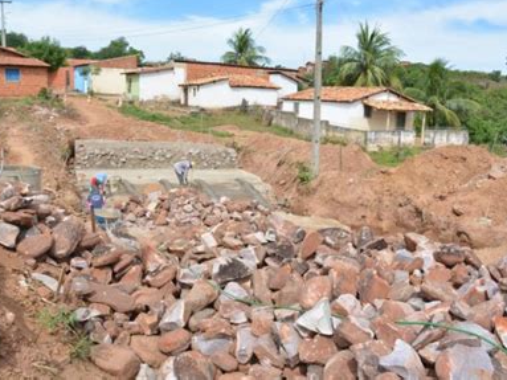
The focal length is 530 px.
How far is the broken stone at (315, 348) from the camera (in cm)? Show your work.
Edges: (298, 349), (337, 349)
Actual span ≈ 35.9 cm
Span in the image = 337 − 298 = 39 px
Depth = focal length × actual span ÷ span in the image = 530 × 35.9 ÷ 39 = 487.9 cm
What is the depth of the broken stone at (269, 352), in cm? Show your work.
Edges: (262, 334), (280, 368)
Actual span ≈ 35.6 cm
Span in the image = √((280 − 262)² + (368 − 334)²) = 38 px
Depth = focal length × actual span ÷ span in the image = 530 × 35.6 ÷ 38 = 496.5 cm
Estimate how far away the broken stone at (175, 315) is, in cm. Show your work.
Edges: (177, 299), (177, 328)
Actual span ≈ 29.6 cm
Span in the image = 328 − 299 = 29 px
Depth = focal length × actual span ÷ span in the image = 530 × 29.6 ÷ 29 = 541.0 cm
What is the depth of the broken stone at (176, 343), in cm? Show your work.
Edges: (158, 341), (190, 341)
Actual span ≈ 31.9 cm
Span in the image = 190 − 158 = 32 px
Depth = focal length × actual span ÷ span in the image = 530 × 31.9 ÷ 32 = 528.3 cm
